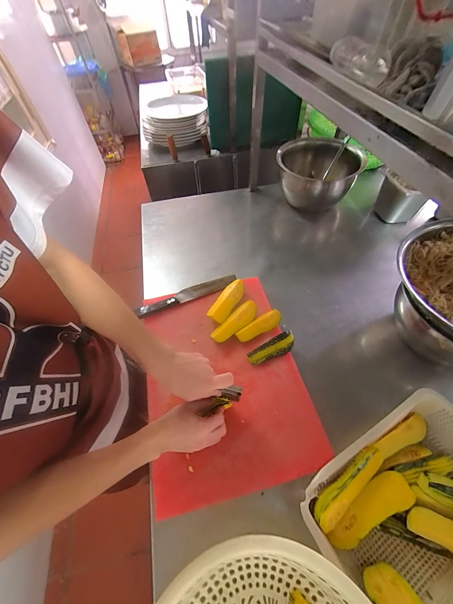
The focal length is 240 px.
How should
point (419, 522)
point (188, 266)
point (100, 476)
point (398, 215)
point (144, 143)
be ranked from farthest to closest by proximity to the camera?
point (144, 143)
point (398, 215)
point (188, 266)
point (419, 522)
point (100, 476)

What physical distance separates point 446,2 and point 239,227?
2.541ft

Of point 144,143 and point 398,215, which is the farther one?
point 144,143

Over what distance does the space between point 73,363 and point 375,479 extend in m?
0.544

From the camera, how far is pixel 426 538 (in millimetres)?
386

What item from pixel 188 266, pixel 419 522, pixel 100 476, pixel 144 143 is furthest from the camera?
pixel 144 143

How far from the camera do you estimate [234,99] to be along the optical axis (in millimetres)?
1158

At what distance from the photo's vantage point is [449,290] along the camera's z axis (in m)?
0.504

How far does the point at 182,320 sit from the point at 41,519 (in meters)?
0.440

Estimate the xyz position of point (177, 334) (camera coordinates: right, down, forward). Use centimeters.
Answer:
(-12.9, 8.6, 63.2)

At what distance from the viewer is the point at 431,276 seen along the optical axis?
1.764 ft

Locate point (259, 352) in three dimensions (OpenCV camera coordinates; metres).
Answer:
(0.079, 0.122, 0.569)

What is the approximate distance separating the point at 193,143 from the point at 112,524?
6.570 feet

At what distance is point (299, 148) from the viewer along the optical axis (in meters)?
1.025

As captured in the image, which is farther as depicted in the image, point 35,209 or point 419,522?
point 419,522

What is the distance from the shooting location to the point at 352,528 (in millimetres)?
393

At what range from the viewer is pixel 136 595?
3.178ft

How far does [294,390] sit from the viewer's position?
54.7 centimetres

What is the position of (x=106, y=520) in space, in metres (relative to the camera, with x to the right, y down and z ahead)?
(-0.572, 1.041, 1.133)

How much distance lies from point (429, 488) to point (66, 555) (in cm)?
147.4

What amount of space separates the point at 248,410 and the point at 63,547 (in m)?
1.289

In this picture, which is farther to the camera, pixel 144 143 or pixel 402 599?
pixel 144 143

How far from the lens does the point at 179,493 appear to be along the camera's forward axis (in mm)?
441
